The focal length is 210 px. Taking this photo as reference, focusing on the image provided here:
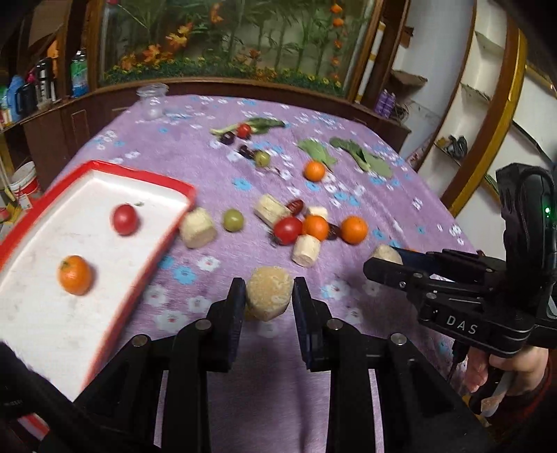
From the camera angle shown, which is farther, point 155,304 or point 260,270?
point 155,304

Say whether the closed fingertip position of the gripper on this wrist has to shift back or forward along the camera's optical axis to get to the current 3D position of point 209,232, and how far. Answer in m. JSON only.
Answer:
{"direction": "forward", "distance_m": 0.072}

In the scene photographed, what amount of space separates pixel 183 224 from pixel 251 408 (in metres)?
0.171

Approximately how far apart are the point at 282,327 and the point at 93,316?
16.7 centimetres

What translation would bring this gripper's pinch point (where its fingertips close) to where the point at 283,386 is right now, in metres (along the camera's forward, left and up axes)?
(0.003, -0.012, -0.088)

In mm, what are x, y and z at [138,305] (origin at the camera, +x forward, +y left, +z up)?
(152, 112, -66)

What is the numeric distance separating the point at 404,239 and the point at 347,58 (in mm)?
1551

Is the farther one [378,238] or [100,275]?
[378,238]

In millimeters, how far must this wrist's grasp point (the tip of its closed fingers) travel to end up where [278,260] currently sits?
91

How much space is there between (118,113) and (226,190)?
4.305 ft

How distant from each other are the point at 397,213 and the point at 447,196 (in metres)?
1.190

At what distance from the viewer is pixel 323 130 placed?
562 millimetres

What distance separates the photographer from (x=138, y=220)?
21.1cm

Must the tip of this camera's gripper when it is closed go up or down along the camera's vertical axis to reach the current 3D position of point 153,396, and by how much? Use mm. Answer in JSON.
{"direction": "down", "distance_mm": 21}

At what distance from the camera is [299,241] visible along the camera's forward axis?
22.0 centimetres

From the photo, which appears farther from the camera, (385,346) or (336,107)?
(336,107)

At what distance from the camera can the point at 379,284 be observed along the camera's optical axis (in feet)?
0.725

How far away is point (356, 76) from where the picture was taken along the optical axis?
1.169 meters

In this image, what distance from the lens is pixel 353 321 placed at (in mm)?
182

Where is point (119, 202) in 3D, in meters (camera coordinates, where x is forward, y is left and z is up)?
(0.222, 0.186, 0.032)

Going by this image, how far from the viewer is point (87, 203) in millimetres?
207

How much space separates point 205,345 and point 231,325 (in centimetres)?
1.4

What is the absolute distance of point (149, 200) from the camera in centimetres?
23.8

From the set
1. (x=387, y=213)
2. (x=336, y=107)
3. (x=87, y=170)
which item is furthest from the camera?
(x=336, y=107)

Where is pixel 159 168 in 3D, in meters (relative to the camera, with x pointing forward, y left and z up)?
(0.291, 0.166, 0.091)

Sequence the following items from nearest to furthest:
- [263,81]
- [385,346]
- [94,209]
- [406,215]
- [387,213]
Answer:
1. [385,346]
2. [94,209]
3. [387,213]
4. [406,215]
5. [263,81]

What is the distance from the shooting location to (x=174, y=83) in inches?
37.98
